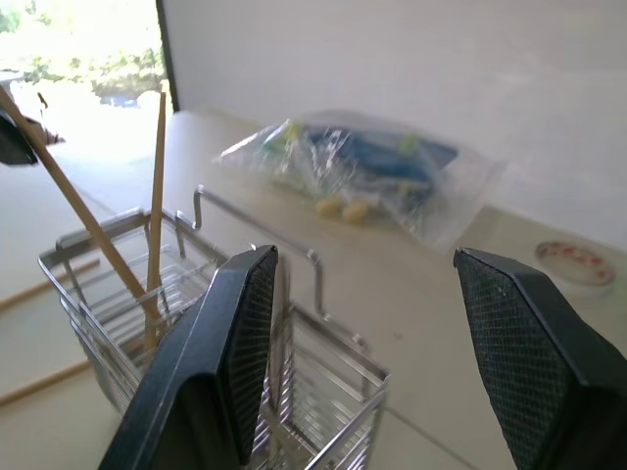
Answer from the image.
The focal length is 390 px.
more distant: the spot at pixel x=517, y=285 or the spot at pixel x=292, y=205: The spot at pixel x=292, y=205.
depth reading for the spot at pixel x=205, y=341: 0.062 m.
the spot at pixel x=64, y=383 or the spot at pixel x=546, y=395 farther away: The spot at pixel x=64, y=383.
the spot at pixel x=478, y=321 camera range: 0.087 m.
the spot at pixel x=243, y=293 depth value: 0.071 m.
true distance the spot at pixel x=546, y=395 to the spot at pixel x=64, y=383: 0.379 m.
